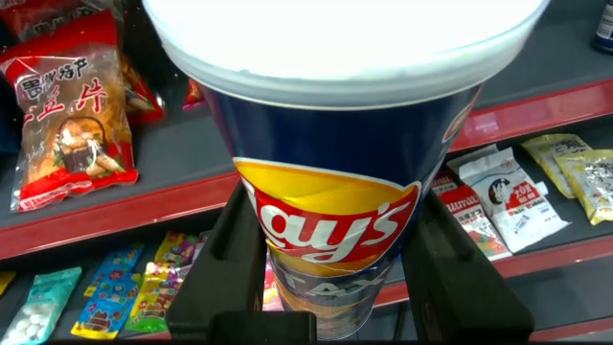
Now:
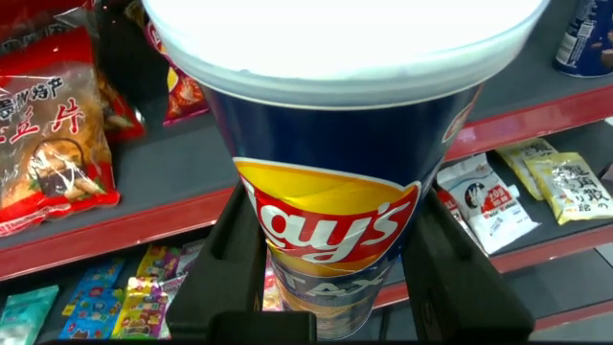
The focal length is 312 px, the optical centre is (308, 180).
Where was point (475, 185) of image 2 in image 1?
[500, 181]
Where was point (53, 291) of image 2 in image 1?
[76, 273]
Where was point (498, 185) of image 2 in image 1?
[525, 181]
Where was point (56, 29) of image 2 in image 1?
[83, 12]
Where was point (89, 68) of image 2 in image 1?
[113, 51]
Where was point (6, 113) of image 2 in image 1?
[34, 93]
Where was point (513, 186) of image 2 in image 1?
[542, 183]
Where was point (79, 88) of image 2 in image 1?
[103, 69]
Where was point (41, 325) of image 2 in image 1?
[65, 303]
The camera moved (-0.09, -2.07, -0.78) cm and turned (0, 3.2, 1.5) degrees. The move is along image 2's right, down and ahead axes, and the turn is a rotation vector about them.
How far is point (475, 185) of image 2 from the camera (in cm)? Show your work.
Match in image 1: (500, 181)
Lens distortion: small
Corrected for the turn = (500, 181) rotated by (0, -3.2, -1.5) degrees = (477, 176)
Parallax in y = 176 − 185 = -9 px, too small to triangulate
Estimated depth ≈ 73.0 cm
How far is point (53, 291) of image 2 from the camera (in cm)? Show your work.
Match in image 1: (76, 273)
Lens distortion: small
Corrected for the turn = (76, 273) rotated by (0, -3.2, -1.5) degrees = (50, 284)
Parallax in y = 284 − 291 = -7 px, too small to triangulate
Estimated depth ≈ 78.2 cm
